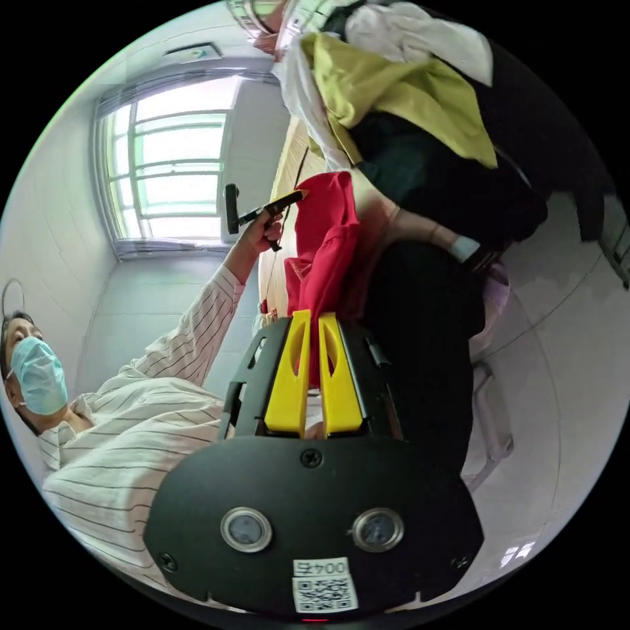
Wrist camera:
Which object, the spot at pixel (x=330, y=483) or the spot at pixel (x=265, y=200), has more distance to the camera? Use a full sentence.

Between the spot at pixel (x=330, y=483) and the spot at pixel (x=265, y=200), the one lying at greater depth is the spot at pixel (x=265, y=200).

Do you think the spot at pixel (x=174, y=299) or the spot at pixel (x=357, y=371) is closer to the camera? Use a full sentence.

Weighing the spot at pixel (x=174, y=299) against the spot at pixel (x=357, y=371) for camera distance, the nearer is the spot at pixel (x=357, y=371).

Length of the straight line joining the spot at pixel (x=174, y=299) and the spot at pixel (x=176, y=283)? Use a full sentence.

As the crow flies, the spot at pixel (x=174, y=299) to the spot at pixel (x=176, y=283) is 0.32 metres.

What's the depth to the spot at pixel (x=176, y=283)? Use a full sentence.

By my estimate, the spot at pixel (x=176, y=283) is 2.36 metres from the camera.

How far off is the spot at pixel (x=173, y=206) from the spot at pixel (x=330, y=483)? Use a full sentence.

The distance of the spot at pixel (x=330, y=483) from the spot at pixel (x=173, y=206) is about 3.51 metres.

